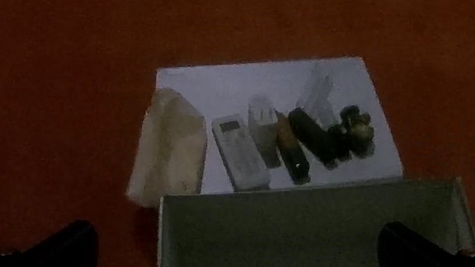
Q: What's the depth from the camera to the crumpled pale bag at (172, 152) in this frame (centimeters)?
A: 55.7 centimeters.
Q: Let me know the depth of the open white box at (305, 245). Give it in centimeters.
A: 54.5 centimeters.
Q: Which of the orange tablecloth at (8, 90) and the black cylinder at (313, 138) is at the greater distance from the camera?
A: The orange tablecloth.
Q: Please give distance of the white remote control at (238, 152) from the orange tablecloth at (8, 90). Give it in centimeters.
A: 45.2 centimeters.
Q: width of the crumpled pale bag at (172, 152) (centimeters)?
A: 8.8 centimeters.
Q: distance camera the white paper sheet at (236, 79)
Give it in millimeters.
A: 694 millimeters.
